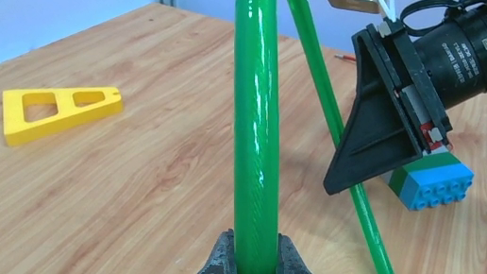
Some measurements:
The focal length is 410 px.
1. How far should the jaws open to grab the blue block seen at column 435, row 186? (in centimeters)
3.6 cm
